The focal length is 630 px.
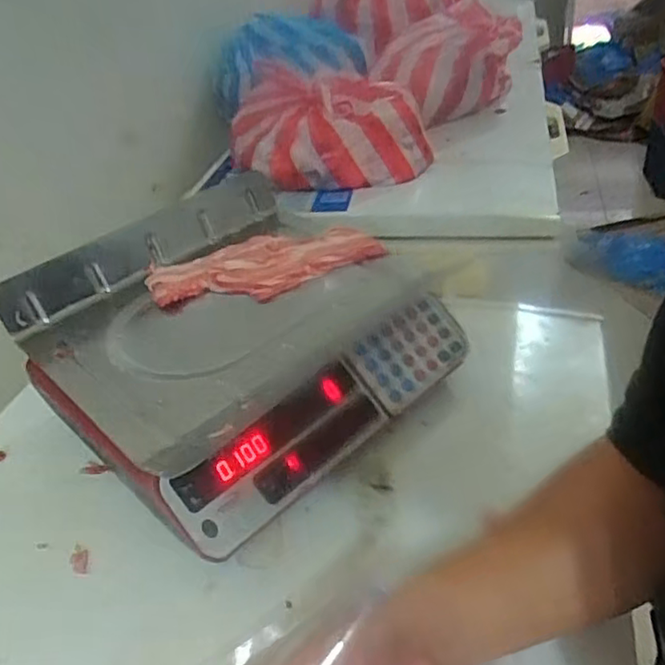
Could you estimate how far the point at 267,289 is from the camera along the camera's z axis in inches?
25.88

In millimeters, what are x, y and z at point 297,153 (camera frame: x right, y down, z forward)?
(-55, -285, 1014)

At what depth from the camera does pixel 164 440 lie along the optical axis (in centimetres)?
50.3

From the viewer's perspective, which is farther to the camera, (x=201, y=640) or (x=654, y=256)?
(x=654, y=256)

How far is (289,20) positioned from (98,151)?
0.456 metres

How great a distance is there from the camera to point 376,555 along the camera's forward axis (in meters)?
0.525

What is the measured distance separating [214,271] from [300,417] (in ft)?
0.698

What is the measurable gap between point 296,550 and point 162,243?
0.377 m

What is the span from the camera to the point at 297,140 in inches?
39.78

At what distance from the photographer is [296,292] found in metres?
0.653

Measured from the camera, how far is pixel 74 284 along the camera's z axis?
654 millimetres

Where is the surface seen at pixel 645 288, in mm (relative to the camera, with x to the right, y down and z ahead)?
(1106, -157, 2226)

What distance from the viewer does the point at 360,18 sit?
1468 millimetres

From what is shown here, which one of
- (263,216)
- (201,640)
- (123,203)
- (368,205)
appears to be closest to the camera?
(201,640)

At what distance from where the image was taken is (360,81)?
44.17 inches

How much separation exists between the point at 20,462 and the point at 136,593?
215 mm

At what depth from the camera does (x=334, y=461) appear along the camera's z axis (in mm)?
572

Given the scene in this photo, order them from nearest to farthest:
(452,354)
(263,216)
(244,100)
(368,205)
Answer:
1. (452,354)
2. (263,216)
3. (368,205)
4. (244,100)

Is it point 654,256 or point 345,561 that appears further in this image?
point 654,256

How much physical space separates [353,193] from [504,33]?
17.67 inches

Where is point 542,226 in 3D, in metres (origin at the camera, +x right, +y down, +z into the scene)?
(0.336, -0.169, 1.009)

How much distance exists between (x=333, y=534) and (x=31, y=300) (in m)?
0.375

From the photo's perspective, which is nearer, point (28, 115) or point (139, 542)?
point (139, 542)
